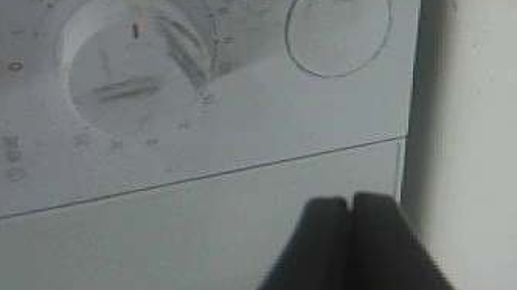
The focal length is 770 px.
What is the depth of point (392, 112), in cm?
25.9
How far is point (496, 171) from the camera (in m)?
0.25
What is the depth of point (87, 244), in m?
0.23
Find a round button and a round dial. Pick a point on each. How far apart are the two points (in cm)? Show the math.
Round button: pixel (340, 16), depth ≈ 23.5 cm
Round dial: pixel (134, 55), depth ≈ 19.4 cm
Gap across the image ≈ 5.2 cm
Depth gap = 23.5 - 19.4 = 4.1 cm
Total distance = sqrt(gap across the image^2 + depth gap^2) = sqrt(5.2^2 + 4.1^2) = 6.6 cm
